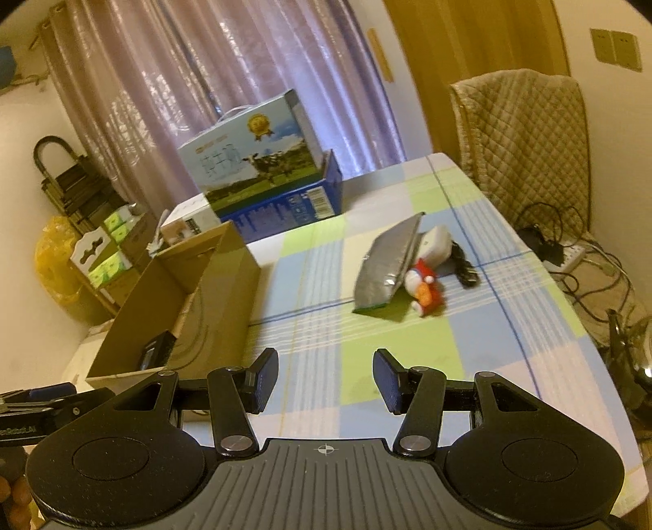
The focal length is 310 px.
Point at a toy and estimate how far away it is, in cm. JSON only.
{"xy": [419, 284], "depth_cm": 38.7}
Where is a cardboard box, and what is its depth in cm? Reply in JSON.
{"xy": [209, 289], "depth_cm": 42.4}
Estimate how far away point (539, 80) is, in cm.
50.8
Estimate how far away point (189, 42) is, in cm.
108.2
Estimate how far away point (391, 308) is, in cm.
42.5
